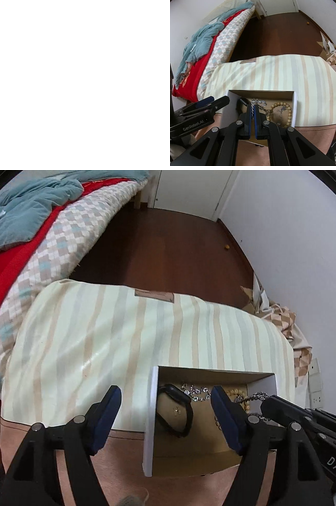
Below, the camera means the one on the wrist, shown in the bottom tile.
Input: the depth at the striped cloth @ (x=112, y=335)? [mm] Number only.
Output: 232
Input: the depth at the box @ (x=150, y=418)? [mm] Number only.
Output: 136
Input: the depth at the spot at (x=53, y=253)? [mm] Number only.
Output: 279
Input: the depth at the spot at (x=39, y=267)? [mm] Number only.
Output: 248
Input: the depth at the spot at (x=211, y=348)? [mm] Number only.
Output: 266
Input: the depth at the spot at (x=153, y=209)? [mm] Number only.
Output: 1495
